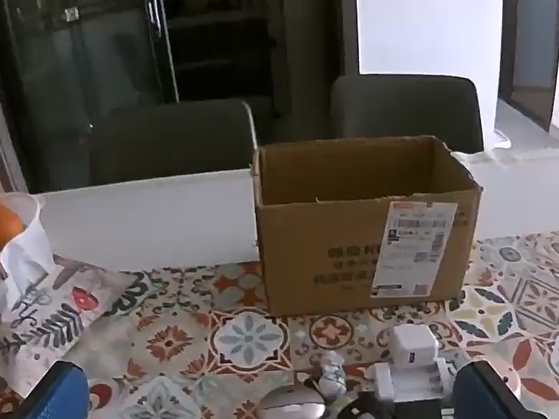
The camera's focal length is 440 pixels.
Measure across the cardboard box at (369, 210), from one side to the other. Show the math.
True size ~ 20.7 cm
Opposite edges: (363, 139), (377, 306)
Size in pixels = sqrt((377 - 363)**2 + (306 - 139)**2) = 168 px
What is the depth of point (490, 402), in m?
0.09
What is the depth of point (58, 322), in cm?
46.7
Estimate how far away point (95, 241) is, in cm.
69.4
